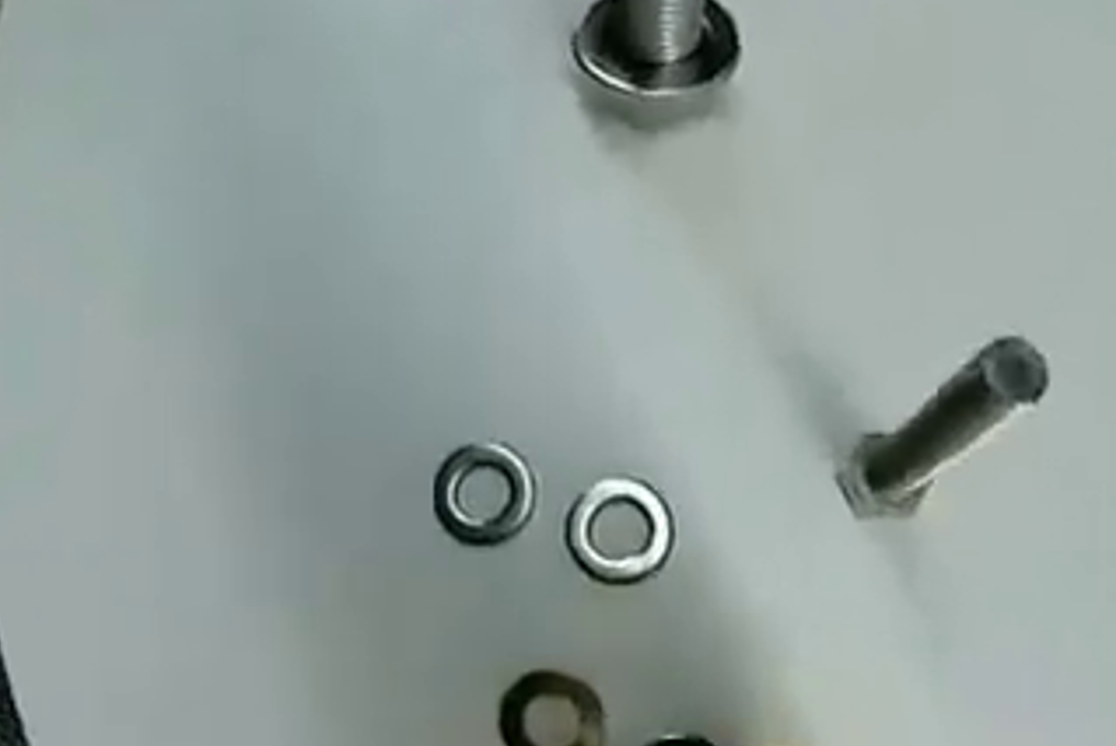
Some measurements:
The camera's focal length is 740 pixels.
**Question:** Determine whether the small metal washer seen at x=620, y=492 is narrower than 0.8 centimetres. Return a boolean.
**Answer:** False

